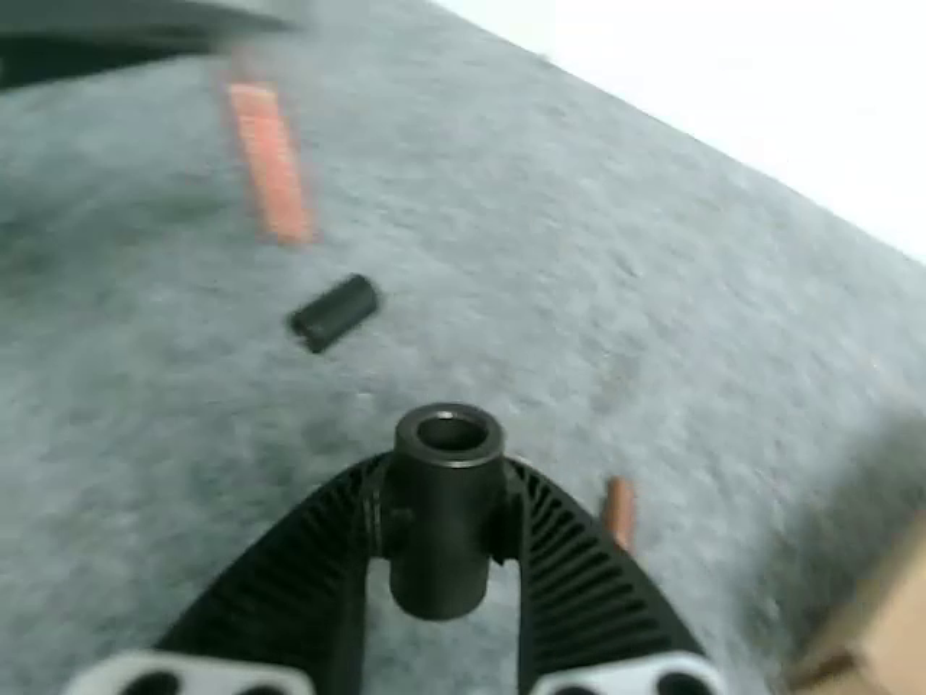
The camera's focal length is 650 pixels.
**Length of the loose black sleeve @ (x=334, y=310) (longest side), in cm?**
3.4 cm

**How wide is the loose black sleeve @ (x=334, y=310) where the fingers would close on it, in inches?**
0.7 in

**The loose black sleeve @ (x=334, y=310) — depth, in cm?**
23.8 cm

